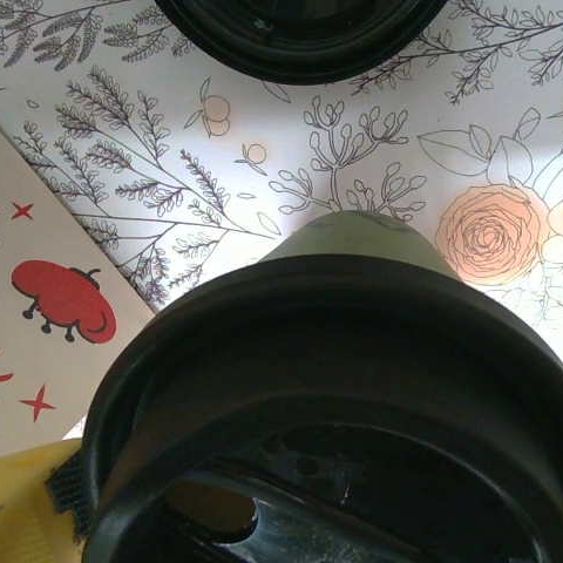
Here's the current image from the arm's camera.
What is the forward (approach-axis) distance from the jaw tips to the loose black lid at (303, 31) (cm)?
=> Around 8 cm.
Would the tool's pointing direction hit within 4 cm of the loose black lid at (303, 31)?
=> No.
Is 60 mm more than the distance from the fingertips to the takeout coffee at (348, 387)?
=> Yes.
